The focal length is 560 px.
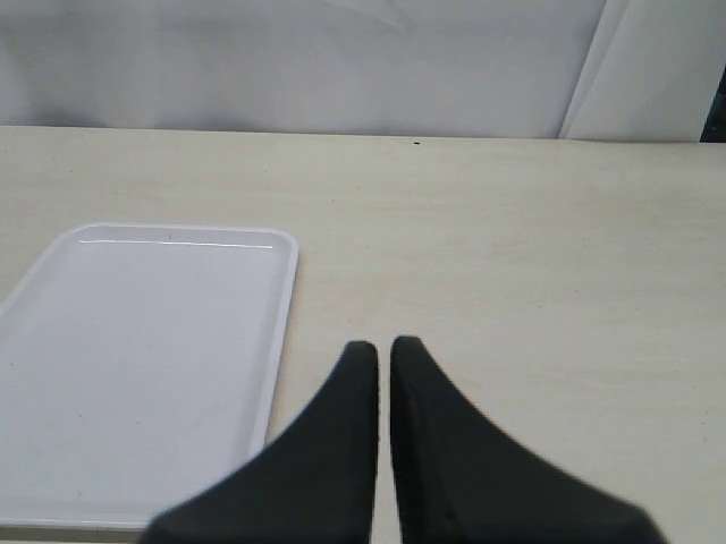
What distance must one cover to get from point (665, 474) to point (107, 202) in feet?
1.633

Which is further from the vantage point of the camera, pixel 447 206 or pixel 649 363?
pixel 447 206

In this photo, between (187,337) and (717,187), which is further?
(717,187)

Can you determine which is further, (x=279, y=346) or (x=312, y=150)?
(x=312, y=150)

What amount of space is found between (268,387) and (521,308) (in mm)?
204

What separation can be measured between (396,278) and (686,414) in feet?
0.717

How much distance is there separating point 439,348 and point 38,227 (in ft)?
1.197

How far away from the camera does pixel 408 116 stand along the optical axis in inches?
27.31

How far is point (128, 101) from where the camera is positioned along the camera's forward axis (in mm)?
689

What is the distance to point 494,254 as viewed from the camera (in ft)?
1.616

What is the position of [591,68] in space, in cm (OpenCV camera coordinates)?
(26.4, -20.9, 64.9)

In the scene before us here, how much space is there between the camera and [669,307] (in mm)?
443

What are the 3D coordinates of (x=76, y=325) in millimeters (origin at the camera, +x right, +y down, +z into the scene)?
(-200, 53, 396)

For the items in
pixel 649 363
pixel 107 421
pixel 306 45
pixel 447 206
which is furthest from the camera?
pixel 306 45

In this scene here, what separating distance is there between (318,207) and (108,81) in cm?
33.1

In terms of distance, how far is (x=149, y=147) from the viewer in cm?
64.0

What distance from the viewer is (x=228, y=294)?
0.432 metres

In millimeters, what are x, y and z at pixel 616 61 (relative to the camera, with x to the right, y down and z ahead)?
(290, -214, 643)

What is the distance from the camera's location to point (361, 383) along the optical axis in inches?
3.67

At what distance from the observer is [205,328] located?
0.400 metres

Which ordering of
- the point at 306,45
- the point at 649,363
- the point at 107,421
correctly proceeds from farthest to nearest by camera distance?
1. the point at 306,45
2. the point at 649,363
3. the point at 107,421

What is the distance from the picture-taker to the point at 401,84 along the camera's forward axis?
0.670 m

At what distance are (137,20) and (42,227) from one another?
0.276m
